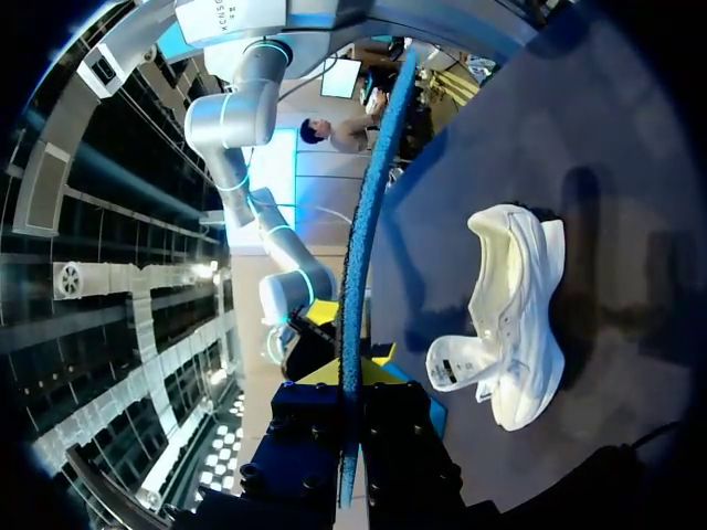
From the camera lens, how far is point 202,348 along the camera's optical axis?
5290 millimetres

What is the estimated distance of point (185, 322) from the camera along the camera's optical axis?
478.1 centimetres

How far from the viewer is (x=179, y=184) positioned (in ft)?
14.346

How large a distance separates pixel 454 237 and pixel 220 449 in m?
6.677

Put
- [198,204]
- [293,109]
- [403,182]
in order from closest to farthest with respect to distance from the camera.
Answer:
1. [403,182]
2. [293,109]
3. [198,204]

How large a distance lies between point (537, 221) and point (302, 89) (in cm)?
293.2

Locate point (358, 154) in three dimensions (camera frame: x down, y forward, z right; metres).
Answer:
(-1.082, 1.981, 0.065)

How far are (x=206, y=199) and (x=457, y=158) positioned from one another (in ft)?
23.635

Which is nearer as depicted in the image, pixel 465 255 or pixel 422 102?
pixel 465 255

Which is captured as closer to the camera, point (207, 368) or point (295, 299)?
point (295, 299)

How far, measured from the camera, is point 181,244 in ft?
15.814

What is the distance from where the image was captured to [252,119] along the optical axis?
1.086 feet

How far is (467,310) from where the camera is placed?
400 millimetres

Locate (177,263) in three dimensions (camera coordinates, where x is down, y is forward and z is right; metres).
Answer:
(-0.180, 4.679, -4.371)

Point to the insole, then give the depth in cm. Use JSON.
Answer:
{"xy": [363, 254], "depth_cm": 7.9}

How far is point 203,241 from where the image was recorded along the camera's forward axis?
5.849 m

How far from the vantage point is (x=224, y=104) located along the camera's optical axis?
0.987 ft

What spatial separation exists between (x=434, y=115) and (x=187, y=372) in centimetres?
692.2
